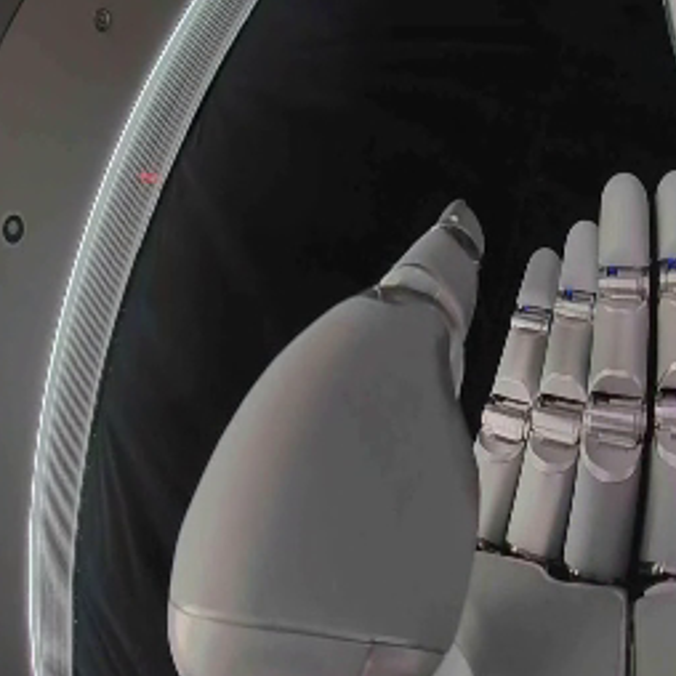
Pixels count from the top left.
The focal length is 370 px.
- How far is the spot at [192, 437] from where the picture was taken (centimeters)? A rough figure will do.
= 84
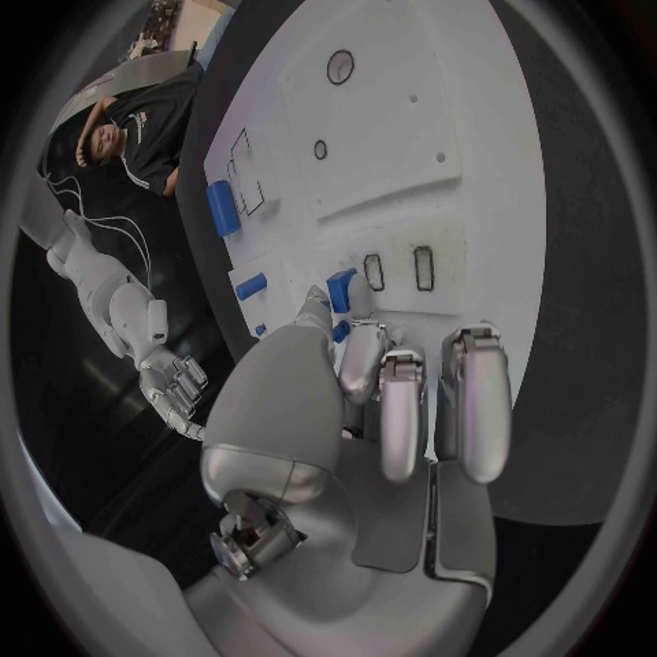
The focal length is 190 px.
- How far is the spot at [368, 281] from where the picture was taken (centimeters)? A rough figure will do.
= 14
